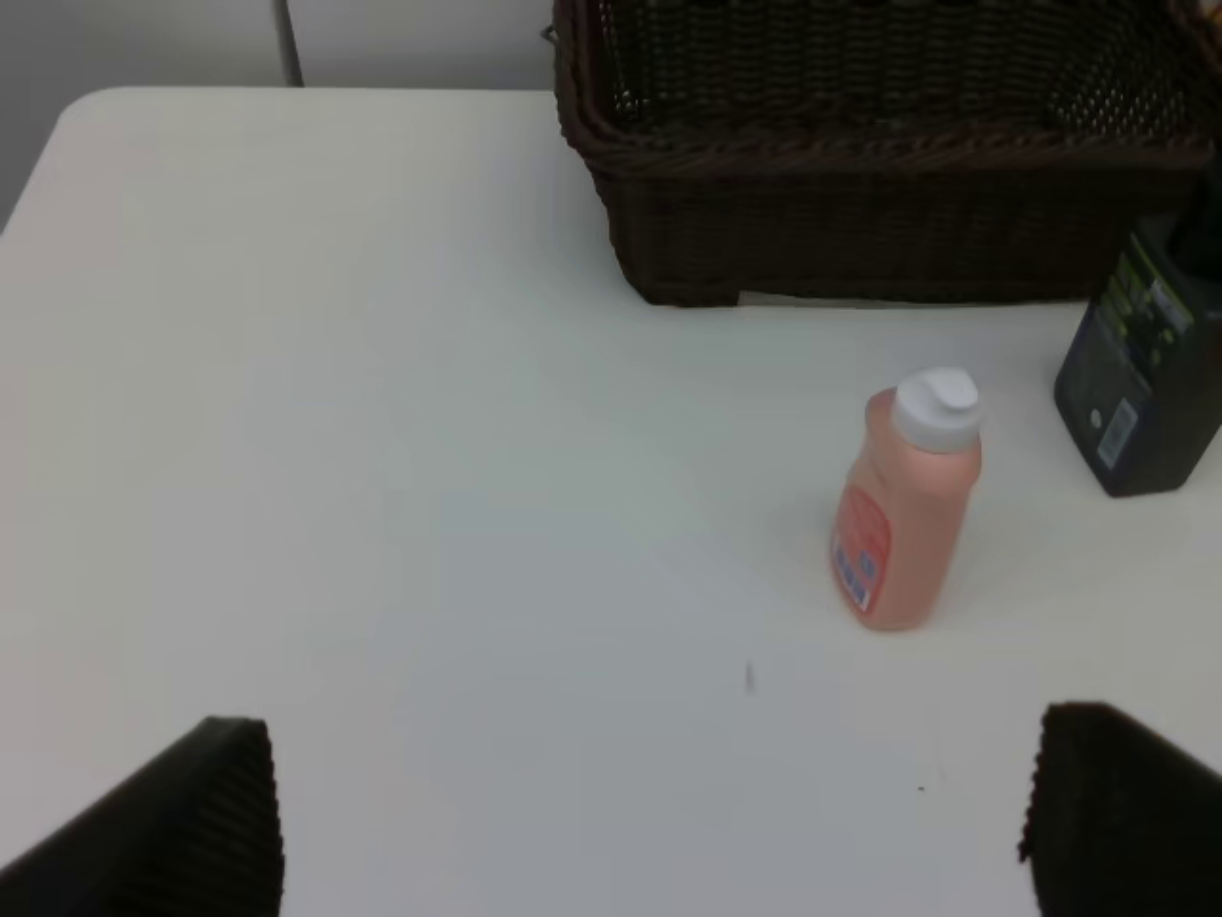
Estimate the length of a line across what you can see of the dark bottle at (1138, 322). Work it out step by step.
Real size: about 11.1 cm
Endpoints: (1138, 220), (1138, 493)
Size in pixels = 493 - 220 = 273 px
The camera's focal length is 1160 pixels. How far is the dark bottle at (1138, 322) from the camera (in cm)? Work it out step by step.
Depth = focal length * real size / size in pixels = 1160 * 11.1 / 273 = 47.2 cm
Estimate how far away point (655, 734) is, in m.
0.412
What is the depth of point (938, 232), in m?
0.519
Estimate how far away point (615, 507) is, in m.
0.479
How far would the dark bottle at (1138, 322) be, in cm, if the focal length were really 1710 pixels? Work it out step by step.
Depth = focal length * real size / size in pixels = 1710 * 11.1 / 273 = 69.5 cm
